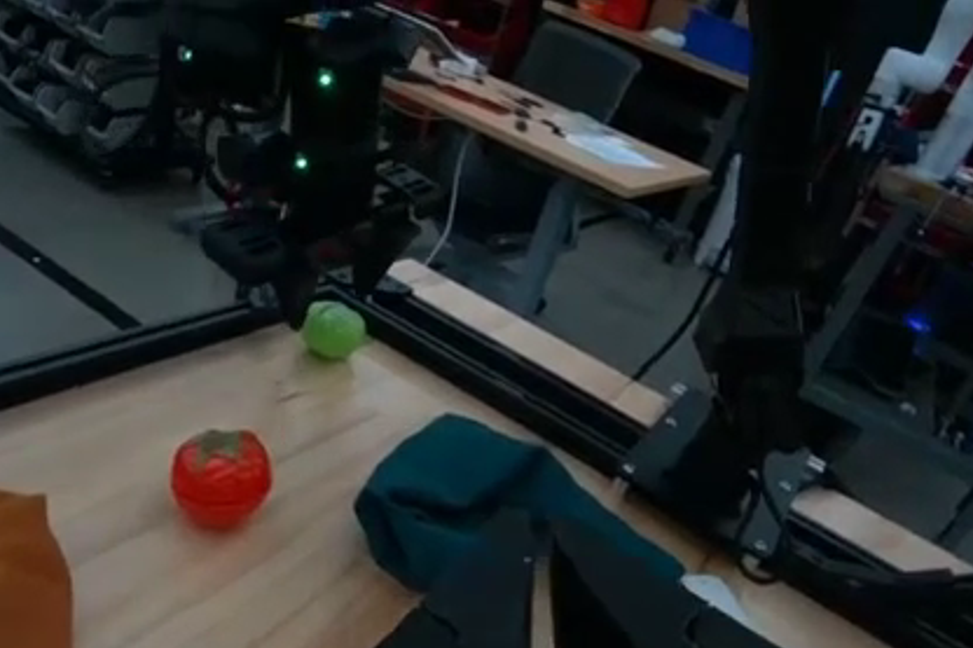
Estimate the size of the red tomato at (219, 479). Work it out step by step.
True span ≈ 5.2 cm
Edges: (171, 479), (270, 479)
Apparent span = 270 − 171 = 99 px
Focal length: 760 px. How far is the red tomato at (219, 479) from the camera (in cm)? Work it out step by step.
Distance = focal length × true span / apparent span = 760 × 5.2 / 99 = 39.9 cm
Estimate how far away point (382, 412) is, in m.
0.59
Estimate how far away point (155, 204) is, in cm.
299.1
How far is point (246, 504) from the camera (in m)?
0.42
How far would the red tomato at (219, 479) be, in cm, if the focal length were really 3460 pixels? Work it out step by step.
Distance = focal length × true span / apparent span = 3460 × 5.2 / 99 = 181.7 cm
